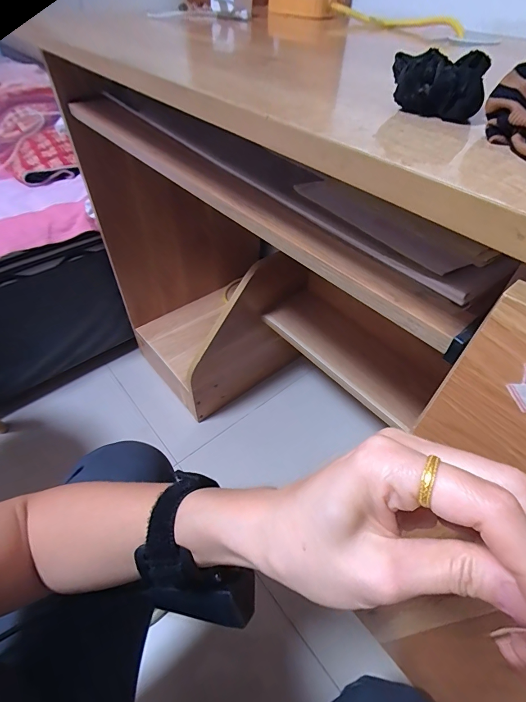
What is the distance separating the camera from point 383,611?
20.10 inches

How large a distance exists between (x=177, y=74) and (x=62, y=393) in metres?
0.83

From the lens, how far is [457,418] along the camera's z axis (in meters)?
0.19

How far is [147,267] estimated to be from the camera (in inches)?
36.35

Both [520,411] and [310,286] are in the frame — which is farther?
[310,286]

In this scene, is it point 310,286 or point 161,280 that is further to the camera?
point 161,280

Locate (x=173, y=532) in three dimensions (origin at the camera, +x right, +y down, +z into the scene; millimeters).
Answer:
(-51, 103, 203)

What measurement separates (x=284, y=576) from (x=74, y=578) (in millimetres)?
171

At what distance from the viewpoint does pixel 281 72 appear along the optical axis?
714mm

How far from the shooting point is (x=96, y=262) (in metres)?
0.86

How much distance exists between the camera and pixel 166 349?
96.0 centimetres

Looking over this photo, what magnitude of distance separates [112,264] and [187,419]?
44.8 centimetres

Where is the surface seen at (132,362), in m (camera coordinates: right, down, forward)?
(-0.392, 0.036, 1.071)

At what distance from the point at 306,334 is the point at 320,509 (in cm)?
67.9

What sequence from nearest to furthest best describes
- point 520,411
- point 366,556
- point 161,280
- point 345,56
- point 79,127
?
point 366,556 < point 520,411 < point 79,127 < point 345,56 < point 161,280

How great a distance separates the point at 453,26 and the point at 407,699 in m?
0.88

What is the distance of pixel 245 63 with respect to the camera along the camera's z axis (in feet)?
2.13

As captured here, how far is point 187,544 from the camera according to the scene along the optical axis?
20.1 centimetres

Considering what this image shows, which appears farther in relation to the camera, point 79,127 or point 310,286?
point 310,286

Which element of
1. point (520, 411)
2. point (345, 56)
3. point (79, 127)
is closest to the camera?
point (520, 411)

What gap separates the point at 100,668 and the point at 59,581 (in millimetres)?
226

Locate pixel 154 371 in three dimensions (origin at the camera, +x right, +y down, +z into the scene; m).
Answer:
(-0.322, 0.061, 1.053)

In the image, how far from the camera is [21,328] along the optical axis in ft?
2.81
